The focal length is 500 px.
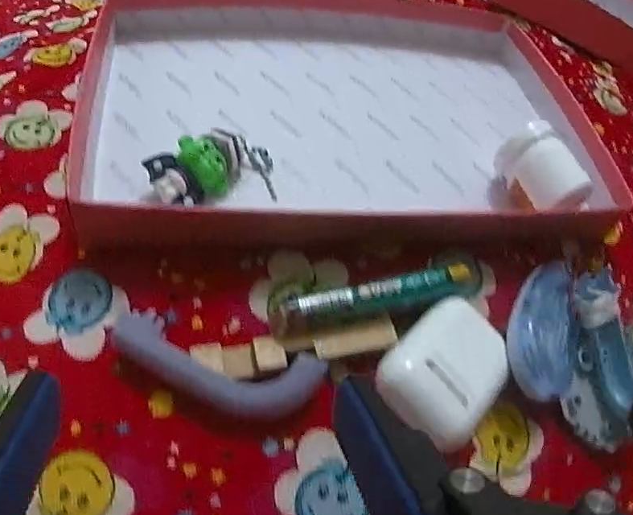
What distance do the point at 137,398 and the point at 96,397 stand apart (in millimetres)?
15

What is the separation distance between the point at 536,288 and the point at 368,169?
99 mm

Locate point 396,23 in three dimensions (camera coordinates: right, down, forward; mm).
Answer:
(61, -156, 307)

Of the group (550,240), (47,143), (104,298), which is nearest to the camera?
(104,298)

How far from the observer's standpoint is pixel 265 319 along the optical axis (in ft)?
0.61

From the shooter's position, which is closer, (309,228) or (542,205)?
(309,228)

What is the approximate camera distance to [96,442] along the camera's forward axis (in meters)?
0.15

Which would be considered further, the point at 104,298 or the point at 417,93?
the point at 417,93

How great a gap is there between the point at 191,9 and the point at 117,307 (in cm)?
19.8

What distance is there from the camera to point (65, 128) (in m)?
0.22

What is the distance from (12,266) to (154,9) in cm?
18.5

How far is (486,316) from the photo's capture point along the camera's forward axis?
0.21 m

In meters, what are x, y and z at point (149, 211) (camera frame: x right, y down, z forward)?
(-0.059, -0.017, 0.168)

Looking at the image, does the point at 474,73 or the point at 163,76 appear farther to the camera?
the point at 474,73

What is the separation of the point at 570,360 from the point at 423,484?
14.5 centimetres

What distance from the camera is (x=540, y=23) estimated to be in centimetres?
44.2

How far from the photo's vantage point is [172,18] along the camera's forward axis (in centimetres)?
27.2

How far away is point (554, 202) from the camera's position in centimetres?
21.5

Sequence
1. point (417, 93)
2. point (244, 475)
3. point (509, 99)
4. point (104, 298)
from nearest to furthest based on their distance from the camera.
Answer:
point (244, 475) → point (104, 298) → point (417, 93) → point (509, 99)

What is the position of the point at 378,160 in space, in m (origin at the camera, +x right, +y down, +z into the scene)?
(0.032, -0.048, 0.246)

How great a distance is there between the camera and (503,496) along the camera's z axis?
7.7cm

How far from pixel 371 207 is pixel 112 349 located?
0.13 meters

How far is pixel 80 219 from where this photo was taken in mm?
168
